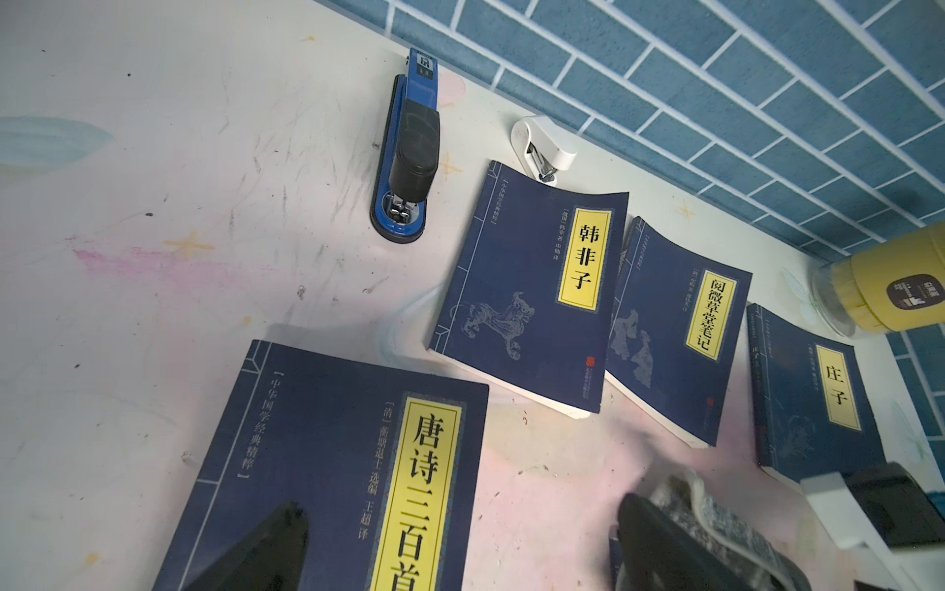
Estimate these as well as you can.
Query: Going by the picture, should the cover near (680, 294) be shifted right or left to make it more off-centre?
Result: right
Query: Would a gripper entering from the left border of the photo reach the cover near (680, 294) sooner than one entering from the right border?
Result: no
